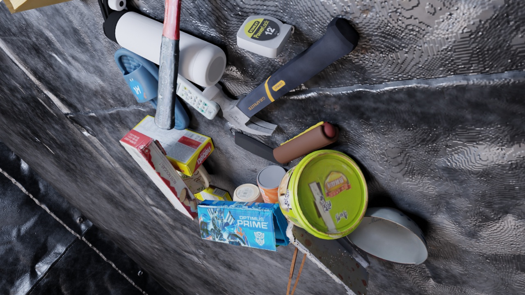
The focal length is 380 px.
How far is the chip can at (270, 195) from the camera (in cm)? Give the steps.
Opposite edges: (273, 164), (276, 245)
Real span across the view: about 18.0 cm
Span in the image = sqrt((276 - 273)^2 + (245 - 164)^2) = 81 px
Distance from the camera = focal length * real span / span in the image = 380 * 18.0 / 81 = 84.4 cm
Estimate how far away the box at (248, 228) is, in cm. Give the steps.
Opposite edges: (198, 220), (287, 226)
Real span across the view: about 19.6 cm
Span in the image = sqrt((287 - 198)^2 + (226 - 220)^2) = 89 px
Distance from the camera = focal length * real span / span in the image = 380 * 19.6 / 89 = 83.7 cm
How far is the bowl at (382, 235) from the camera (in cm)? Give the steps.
Opposite edges: (346, 236), (424, 236)
Real span across the view: about 14.0 cm
Span in the image = 424 - 346 = 78 px
Distance from the camera = focal length * real span / span in the image = 380 * 14.0 / 78 = 68.2 cm
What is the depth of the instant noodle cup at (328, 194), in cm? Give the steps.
Opposite edges: (278, 194), (368, 194)
Real span across the view: about 15.5 cm
Span in the image = 368 - 278 = 90 px
Distance from the camera = focal length * real span / span in the image = 380 * 15.5 / 90 = 65.4 cm
